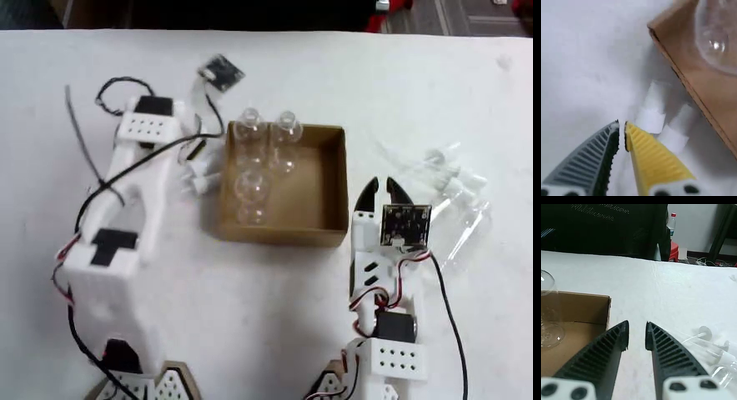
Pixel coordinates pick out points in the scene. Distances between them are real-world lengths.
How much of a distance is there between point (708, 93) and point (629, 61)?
0.077 meters

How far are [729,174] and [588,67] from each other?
166mm

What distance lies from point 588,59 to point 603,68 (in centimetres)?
1.7

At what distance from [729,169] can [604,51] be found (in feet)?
0.522

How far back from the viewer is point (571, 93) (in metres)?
0.183

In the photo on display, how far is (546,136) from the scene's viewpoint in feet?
0.644

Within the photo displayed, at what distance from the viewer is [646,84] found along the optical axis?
174mm

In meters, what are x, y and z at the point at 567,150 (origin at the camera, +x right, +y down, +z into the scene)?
(-0.078, 0.057, 0.198)

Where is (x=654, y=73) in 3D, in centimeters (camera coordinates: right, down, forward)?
(1.4, -2.2, 17.2)

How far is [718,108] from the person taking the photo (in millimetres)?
171

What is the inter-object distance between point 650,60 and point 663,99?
38mm

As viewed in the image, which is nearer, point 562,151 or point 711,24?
point 711,24

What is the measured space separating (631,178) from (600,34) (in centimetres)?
14.8

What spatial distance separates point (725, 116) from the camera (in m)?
0.171

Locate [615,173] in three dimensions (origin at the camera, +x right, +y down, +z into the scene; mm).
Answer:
(-25, 80, 198)

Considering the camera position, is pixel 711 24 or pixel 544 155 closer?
pixel 711 24

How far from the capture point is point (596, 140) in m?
0.108

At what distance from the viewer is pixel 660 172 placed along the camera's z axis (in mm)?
92

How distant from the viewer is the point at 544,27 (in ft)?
0.562

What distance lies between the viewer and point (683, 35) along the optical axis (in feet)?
0.524
